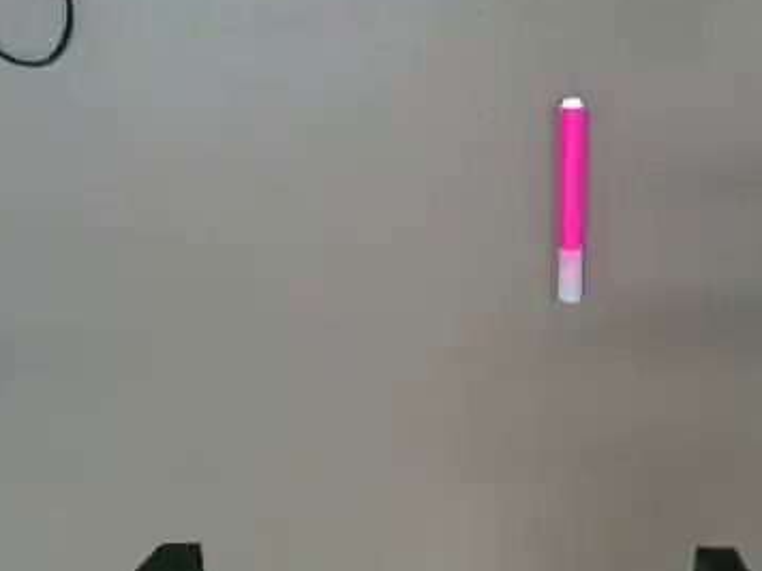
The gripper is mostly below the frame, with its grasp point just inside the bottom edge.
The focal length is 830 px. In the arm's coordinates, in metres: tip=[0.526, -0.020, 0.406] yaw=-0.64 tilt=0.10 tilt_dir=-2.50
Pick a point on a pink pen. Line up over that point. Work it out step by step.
Pink pen: pixel (572, 107)
Where the gripper would land: (512, 231)
Offset right in the picture: about 0.040 m
Offset up in the picture: about 0.081 m
Picture right, in the arm's axes = (cos(yaw), sin(yaw)) = (cos(-0.64), sin(-0.64)) = (0.802, -0.597)
Picture up, in the arm's axes = (-sin(yaw), cos(yaw)) = (0.597, 0.802)
Move = offset right * picture right + offset up * picture up = 0.040 * (0.802, -0.597) + 0.081 * (0.597, 0.802) = (0.080, 0.041) m
Target = tip + move = (0.526, -0.020) + (0.080, 0.041) = (0.606, 0.021) m
Length of the move = sqrt(0.080^2 + 0.041^2) = 0.090 m
Already lined up (within 0.02 m)? 0.090 >= 0.02, so no
